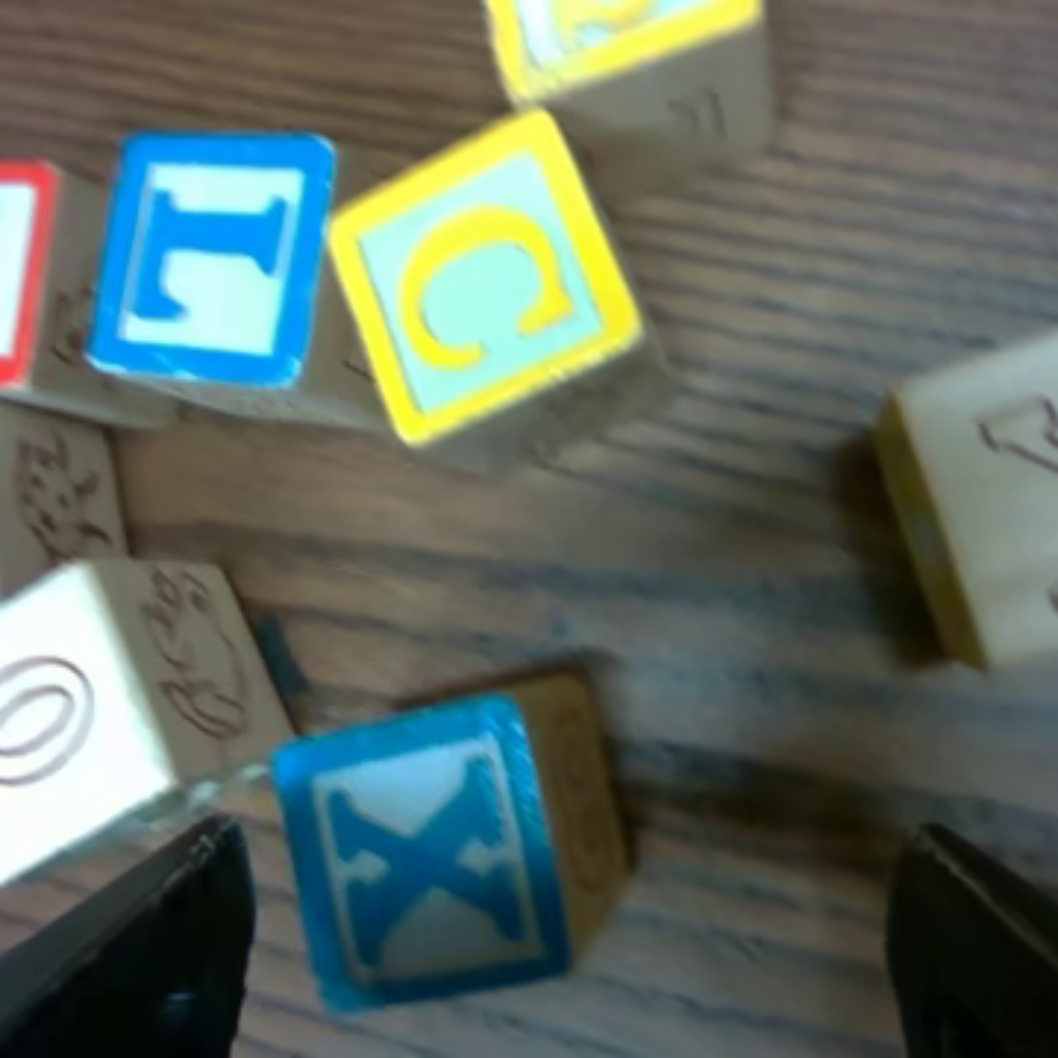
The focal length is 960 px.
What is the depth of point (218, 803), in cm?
14.0
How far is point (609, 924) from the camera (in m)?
0.125
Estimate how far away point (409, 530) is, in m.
0.137
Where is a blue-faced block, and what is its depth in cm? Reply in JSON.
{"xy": [451, 818], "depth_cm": 9.9}
